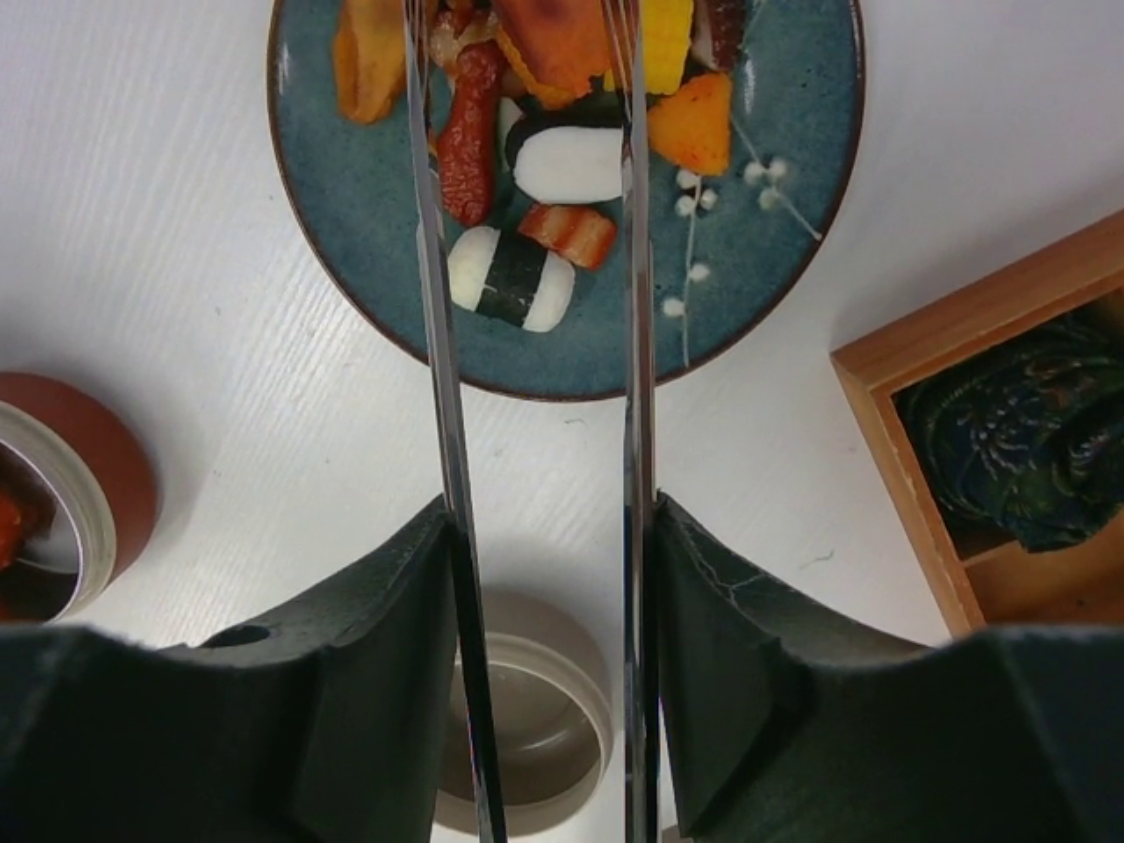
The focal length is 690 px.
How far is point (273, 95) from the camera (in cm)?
24.6
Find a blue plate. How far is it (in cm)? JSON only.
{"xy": [798, 97], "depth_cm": 24.4}
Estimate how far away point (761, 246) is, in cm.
26.1
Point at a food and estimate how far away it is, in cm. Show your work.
Pixel: (504, 280)
Edges: (450, 256), (570, 298)
Apparent size = sqrt((570 - 450)^2 + (298 - 256)^2) = 127 px
Actual size: about 4.7 cm
Distance = focal length * actual size / apparent size = 690 * 4.7 / 127 = 25.5 cm
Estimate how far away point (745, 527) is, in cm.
32.6
